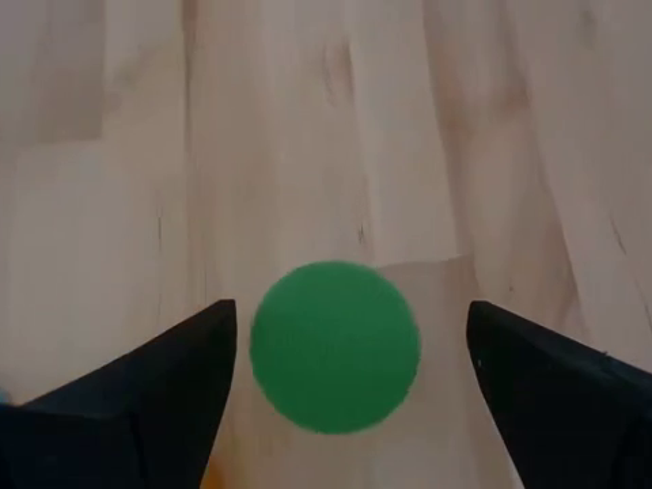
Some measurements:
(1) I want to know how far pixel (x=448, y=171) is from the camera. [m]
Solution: 0.231
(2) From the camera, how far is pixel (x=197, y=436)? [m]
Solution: 0.079
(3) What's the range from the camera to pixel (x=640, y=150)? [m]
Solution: 0.232
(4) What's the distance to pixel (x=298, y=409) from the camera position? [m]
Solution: 0.110
